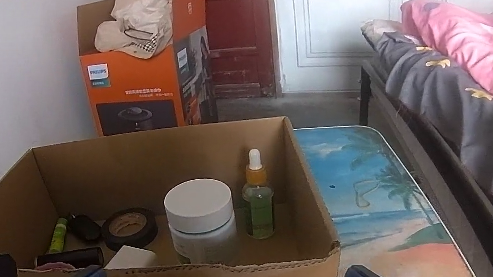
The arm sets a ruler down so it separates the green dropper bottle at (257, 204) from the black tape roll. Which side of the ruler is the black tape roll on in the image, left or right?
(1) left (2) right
1
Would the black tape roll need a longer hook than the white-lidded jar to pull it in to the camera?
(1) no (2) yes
2
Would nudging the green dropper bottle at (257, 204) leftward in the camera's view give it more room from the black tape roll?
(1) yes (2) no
2
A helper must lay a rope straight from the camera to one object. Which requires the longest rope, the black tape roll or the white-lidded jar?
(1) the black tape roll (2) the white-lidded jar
1
